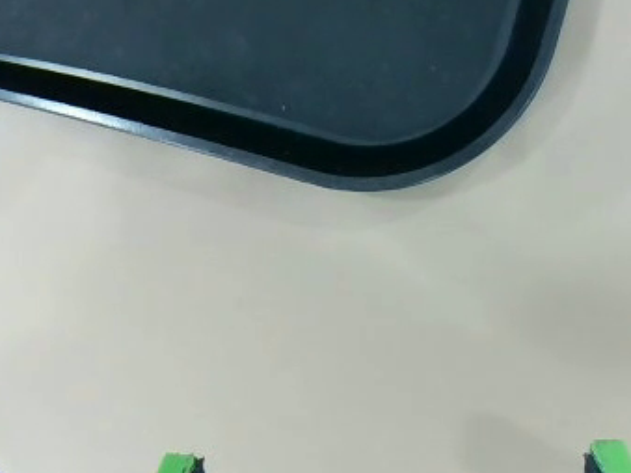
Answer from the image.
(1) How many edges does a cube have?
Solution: A cube has twelve edges.
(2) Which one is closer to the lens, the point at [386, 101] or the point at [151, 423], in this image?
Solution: The point at [386, 101]
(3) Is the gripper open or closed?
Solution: The gripper is open, with its fingertips far apart.
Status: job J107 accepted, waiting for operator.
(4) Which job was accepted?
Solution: Job J107
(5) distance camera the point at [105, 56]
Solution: 9.2 inches
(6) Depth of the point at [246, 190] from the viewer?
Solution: 9.0 inches
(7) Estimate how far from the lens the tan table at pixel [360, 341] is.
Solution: 8.8 inches
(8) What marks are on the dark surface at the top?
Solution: A few tiny pale specks
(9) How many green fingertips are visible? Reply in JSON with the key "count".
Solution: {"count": 2}
